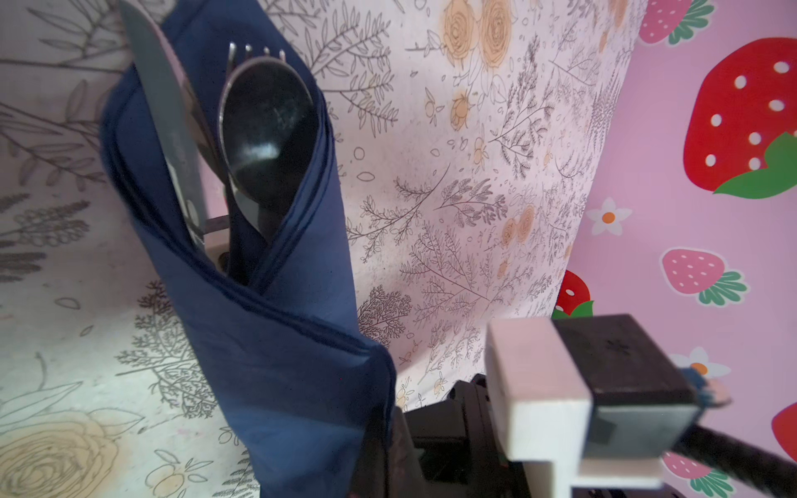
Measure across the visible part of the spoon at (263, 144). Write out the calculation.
Real size ≈ 3.3 cm
Opposite edges: (218, 136), (312, 153)
Size in pixels = sqrt((312 - 218)^2 + (153 - 136)^2) = 96 px
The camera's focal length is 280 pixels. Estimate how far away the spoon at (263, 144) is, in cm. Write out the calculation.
Depth = focal length * real size / size in pixels = 280 * 3.3 / 96 = 9.6 cm
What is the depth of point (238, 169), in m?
0.097
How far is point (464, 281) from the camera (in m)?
0.248
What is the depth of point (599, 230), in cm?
50.6
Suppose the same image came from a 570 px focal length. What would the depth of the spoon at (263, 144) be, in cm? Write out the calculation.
Depth = focal length * real size / size in pixels = 570 * 3.3 / 96 = 19.6 cm
